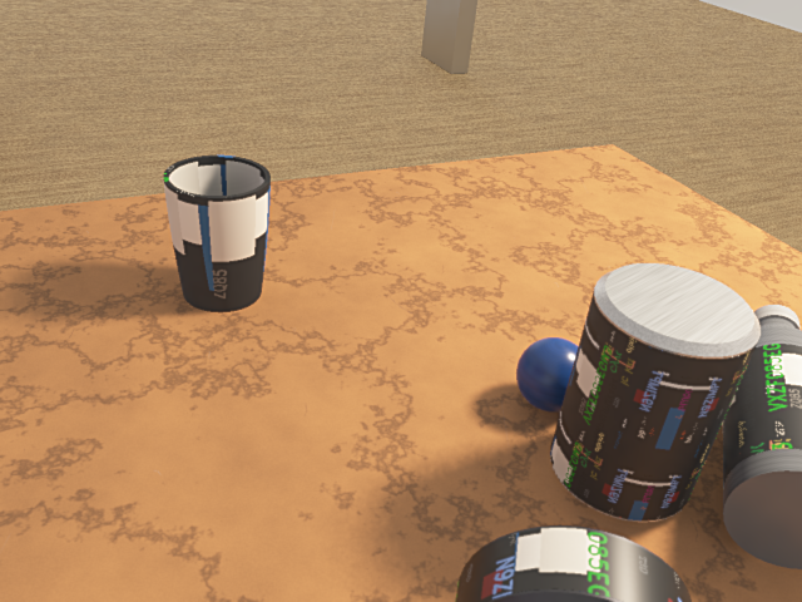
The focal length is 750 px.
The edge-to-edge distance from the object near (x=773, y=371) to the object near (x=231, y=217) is 29.0 cm.
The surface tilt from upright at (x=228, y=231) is 3 deg.
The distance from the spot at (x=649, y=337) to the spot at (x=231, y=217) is 25.3 cm.
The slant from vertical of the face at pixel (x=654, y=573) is 63 deg.
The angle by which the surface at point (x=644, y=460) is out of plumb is 0 deg.
